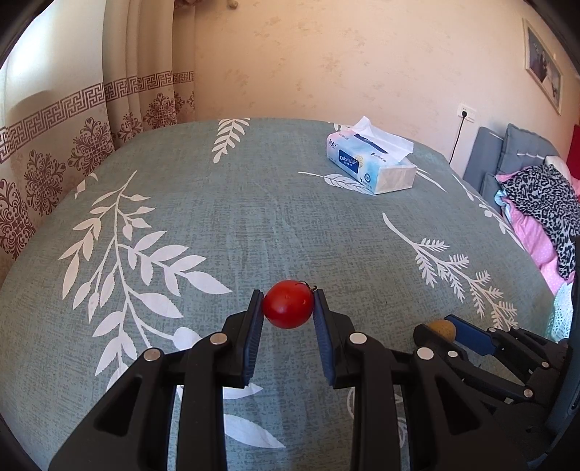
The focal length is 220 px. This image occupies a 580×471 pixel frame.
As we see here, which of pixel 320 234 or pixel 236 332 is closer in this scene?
pixel 236 332

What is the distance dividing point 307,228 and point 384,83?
1.08m

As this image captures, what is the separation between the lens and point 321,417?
10.4cm

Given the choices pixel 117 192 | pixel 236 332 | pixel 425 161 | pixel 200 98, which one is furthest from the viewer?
pixel 200 98

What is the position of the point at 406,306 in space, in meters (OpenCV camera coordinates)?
(0.102, 0.061, 0.169)

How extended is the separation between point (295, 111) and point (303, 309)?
1.05 m

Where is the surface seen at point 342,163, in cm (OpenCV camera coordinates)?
(8.2, -11.3, 33.1)

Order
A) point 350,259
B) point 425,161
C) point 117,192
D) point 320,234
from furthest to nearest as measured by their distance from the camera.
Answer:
point 425,161, point 117,192, point 320,234, point 350,259

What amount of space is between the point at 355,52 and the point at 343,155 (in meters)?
0.89

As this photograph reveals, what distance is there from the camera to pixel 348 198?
0.27 metres

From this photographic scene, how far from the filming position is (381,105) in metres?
0.94

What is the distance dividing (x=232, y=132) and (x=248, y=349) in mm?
407

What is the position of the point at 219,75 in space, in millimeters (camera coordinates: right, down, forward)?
(-315, -729, 792)

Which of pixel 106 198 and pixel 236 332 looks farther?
pixel 106 198

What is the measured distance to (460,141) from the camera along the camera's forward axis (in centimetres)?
104.7

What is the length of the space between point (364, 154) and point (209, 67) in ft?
3.04

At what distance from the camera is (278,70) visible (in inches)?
31.93

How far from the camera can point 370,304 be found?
17.0 cm

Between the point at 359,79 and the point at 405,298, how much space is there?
107.8 centimetres

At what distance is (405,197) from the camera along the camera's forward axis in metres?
0.29

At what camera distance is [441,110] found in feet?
3.05

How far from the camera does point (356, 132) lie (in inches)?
13.31

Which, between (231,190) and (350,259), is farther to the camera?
(231,190)
